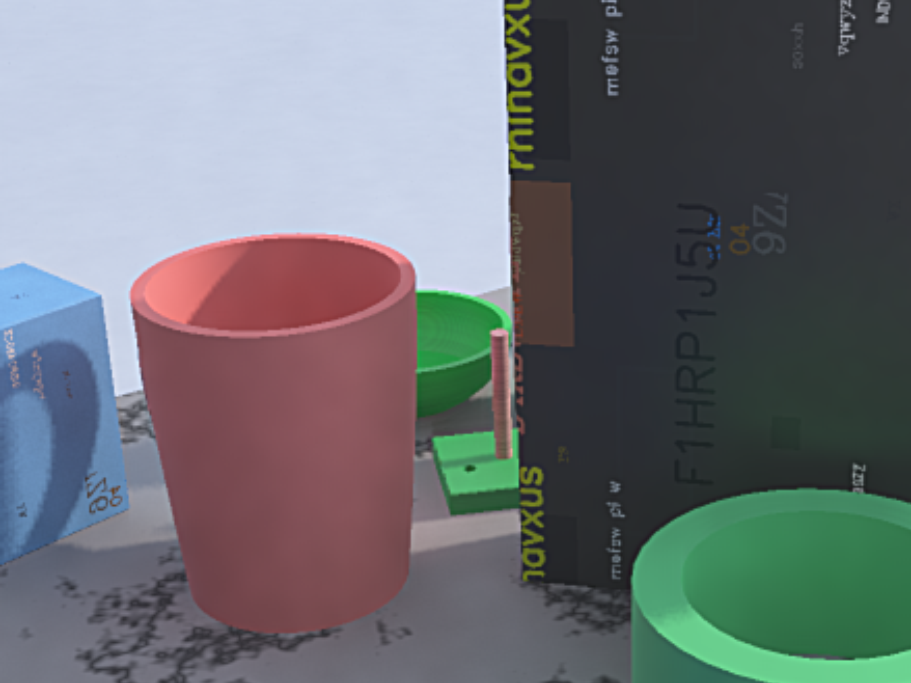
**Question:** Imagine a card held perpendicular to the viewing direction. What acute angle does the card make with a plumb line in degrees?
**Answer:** 23

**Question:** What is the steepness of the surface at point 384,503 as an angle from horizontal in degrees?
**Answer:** 85

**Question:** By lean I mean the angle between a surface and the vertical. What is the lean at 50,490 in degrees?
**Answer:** 0

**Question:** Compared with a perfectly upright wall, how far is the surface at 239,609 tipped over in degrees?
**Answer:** 6

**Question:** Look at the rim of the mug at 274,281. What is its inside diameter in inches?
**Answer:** 3.0

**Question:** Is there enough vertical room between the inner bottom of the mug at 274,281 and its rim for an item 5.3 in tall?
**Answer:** No.

